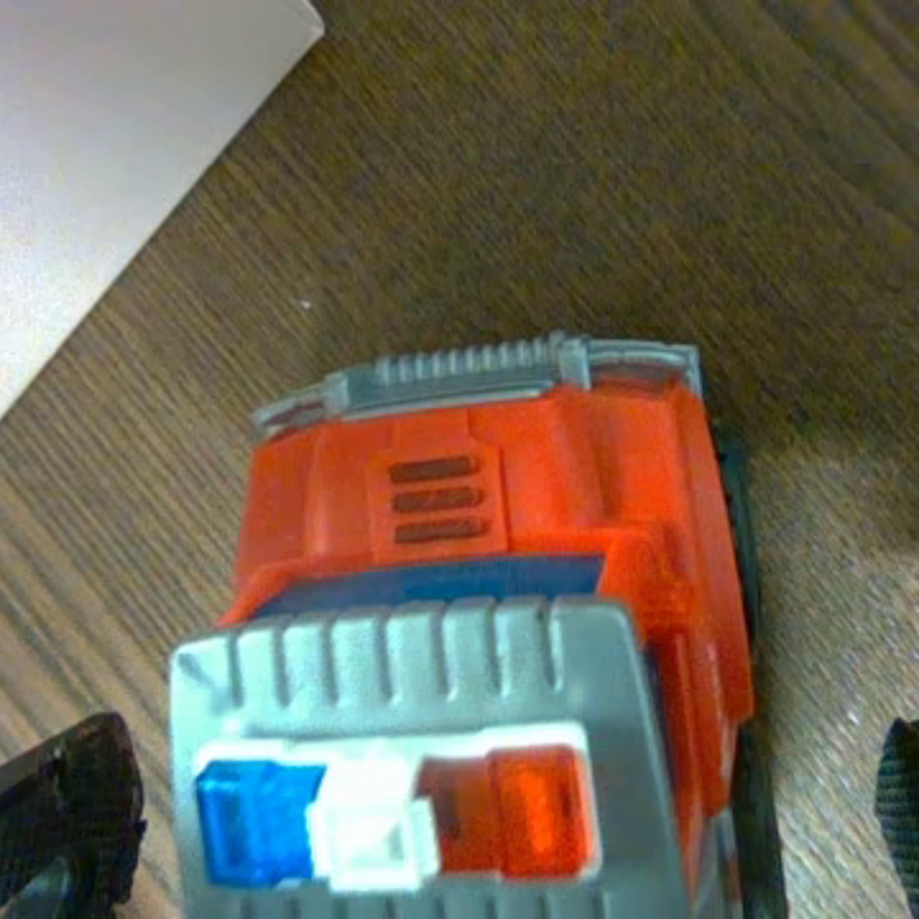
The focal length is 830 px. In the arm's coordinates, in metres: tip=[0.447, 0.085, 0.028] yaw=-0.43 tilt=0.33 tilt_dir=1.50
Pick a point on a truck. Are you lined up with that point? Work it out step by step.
Truck: pixel (460, 693)
Going straight down, the gripper lands at: (547, 648)
Offset right in the image ≈ 0.000 m
Offset up in the image ≈ 0.021 m (as if seen from straight overhead; perspective puts the point's pixel below the landing spot)
Image right, in the arm's axes = (cos(yaw), sin(yaw)) = (cos(-0.43), sin(-0.43)) = (0.909, -0.417)
Image up, in the arm's axes = (-sin(yaw), cos(yaw)) = (0.417, 0.909)
Move = offset right × image right + offset up × image up = 0.000 × (0.909, -0.417) + 0.021 × (0.417, 0.909) = (0.009, 0.019) m
Goal = tip + move = (0.447, 0.085) + (0.009, 0.019) = (0.456, 0.104) m
Length of the move = √(0.009² + 0.019²) = 0.021 m
Lined up (within 0.02 m)? 0.021 ≥ 0.02, so no
